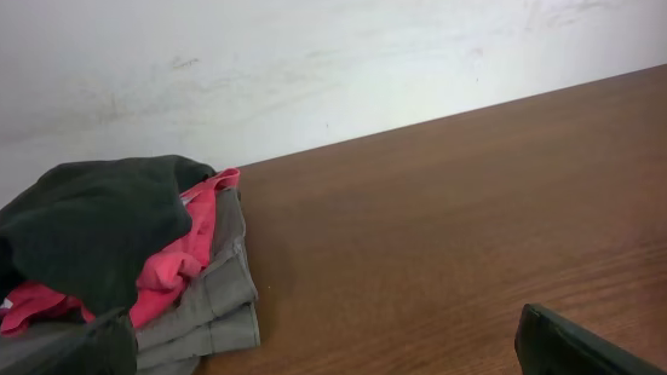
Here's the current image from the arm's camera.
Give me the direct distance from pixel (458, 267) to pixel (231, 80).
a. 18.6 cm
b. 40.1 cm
b
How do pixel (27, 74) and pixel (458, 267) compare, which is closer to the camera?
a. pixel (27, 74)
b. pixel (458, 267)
b
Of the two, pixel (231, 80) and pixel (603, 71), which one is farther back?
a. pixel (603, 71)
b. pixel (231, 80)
a
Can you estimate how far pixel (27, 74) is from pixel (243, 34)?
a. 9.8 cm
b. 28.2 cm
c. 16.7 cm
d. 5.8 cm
b
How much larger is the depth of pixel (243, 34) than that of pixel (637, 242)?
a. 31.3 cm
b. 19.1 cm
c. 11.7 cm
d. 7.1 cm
b
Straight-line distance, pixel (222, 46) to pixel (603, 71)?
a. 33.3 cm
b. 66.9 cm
b
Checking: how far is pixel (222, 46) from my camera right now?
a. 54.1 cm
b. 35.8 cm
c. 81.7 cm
a
